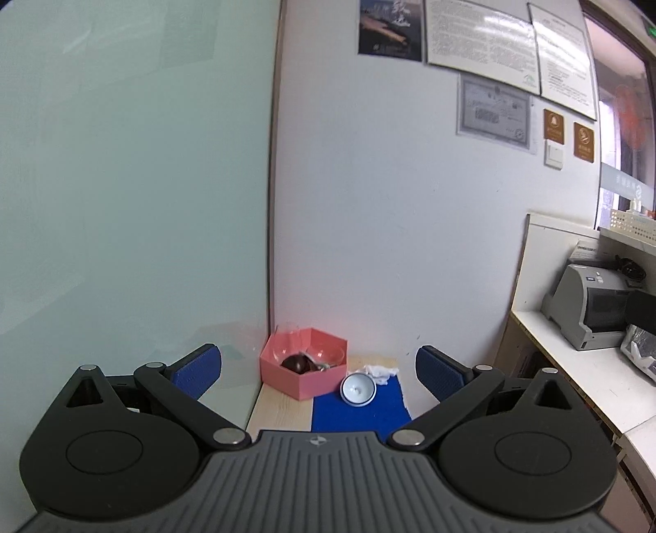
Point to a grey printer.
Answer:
(591,303)

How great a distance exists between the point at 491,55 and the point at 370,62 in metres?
0.437

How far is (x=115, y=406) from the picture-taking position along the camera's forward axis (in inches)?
2.46

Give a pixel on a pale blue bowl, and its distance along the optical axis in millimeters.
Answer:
(358, 390), 846 millimeters

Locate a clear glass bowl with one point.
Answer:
(323, 354)

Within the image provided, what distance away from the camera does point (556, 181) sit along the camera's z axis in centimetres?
80.9

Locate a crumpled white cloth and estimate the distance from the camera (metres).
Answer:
(381, 372), 0.933 metres

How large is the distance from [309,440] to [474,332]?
109.4cm

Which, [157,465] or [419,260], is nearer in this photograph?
[157,465]

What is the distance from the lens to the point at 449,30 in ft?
2.321

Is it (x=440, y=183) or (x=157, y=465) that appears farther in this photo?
(x=440, y=183)

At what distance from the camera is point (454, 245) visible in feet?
3.024

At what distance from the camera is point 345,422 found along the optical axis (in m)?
0.725

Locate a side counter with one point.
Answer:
[574, 369]

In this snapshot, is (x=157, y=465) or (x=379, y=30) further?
(x=379, y=30)

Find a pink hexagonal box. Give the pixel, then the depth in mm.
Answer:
[303, 371], 855 mm

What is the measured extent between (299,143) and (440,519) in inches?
37.89

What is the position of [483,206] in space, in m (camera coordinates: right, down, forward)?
(0.511, -0.226, 0.874)

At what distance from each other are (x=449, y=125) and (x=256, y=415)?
1021 mm

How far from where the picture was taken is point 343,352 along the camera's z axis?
957 millimetres

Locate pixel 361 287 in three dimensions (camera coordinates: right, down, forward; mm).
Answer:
(118, 36, 985)

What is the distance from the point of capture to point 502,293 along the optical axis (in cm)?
94.4

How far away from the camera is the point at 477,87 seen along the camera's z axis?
0.764 metres
